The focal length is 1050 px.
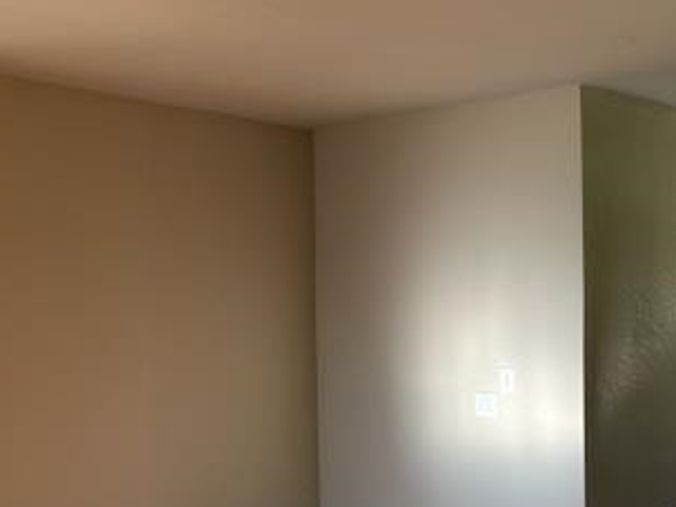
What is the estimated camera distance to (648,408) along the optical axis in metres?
5.09

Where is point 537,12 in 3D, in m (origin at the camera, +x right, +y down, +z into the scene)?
(0.65, -0.79, 3.61)

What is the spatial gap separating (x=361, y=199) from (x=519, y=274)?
99cm

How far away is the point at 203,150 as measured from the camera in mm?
5115

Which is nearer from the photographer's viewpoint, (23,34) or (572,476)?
(23,34)

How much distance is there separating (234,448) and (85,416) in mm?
951

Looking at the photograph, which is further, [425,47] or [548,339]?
[548,339]

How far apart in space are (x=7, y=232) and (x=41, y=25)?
102cm

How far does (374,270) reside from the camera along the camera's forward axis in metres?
5.40

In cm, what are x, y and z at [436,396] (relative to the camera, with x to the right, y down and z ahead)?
(48, 70, 514)

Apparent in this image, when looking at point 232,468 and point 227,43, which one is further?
point 232,468

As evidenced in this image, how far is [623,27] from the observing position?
12.6ft

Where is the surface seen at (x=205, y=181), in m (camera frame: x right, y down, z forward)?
(-0.65, -0.35, 5.11)

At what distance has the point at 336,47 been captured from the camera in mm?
4000

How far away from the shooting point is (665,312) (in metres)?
5.26

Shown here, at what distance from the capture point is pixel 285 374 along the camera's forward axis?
5480 millimetres

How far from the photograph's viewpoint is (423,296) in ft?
17.1

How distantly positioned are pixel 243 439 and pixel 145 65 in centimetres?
201

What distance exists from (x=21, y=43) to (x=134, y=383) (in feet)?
5.48

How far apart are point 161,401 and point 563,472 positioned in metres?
1.84

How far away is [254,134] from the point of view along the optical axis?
539 cm
